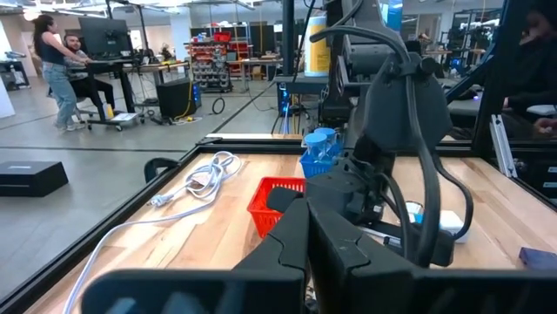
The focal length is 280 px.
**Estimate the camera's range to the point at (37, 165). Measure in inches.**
96.7

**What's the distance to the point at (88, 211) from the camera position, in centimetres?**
206.2

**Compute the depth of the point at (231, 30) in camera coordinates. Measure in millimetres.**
4636

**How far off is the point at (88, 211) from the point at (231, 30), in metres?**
3.641

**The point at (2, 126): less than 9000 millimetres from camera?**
yes

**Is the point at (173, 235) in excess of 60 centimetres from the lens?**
no

